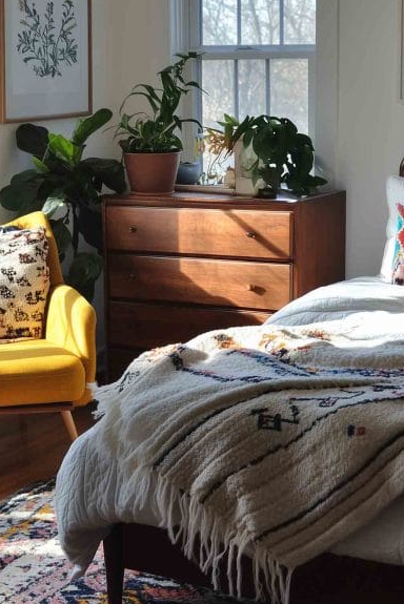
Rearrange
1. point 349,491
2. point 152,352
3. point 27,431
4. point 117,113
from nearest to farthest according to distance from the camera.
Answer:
point 349,491, point 152,352, point 27,431, point 117,113

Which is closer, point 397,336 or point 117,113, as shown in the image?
point 397,336

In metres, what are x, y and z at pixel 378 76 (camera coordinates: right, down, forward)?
(0.76, -0.97, 4.95)

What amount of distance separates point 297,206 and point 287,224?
0.27 feet

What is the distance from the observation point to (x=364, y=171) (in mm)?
5049

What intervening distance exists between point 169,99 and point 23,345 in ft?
4.67

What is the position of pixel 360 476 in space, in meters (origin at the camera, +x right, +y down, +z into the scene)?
(0.35, 0.39, 2.58)

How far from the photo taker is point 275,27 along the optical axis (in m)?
5.20

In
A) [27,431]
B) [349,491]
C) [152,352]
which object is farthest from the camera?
[27,431]

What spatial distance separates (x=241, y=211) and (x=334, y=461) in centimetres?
221

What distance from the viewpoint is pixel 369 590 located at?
2.61 meters

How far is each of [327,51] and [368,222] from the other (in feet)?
2.51

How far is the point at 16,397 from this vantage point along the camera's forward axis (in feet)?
12.7

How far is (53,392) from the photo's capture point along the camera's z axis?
391 centimetres

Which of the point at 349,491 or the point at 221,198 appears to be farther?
the point at 221,198

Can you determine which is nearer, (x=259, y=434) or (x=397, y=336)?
(x=259, y=434)

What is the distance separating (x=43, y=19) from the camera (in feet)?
16.5

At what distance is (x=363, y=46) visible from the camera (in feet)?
16.3

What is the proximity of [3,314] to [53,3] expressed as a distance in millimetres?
1615

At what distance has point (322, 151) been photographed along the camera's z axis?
5098 mm

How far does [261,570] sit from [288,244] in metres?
2.13

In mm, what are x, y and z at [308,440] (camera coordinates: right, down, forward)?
(246, 320, 2688)

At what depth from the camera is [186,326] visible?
16.1ft
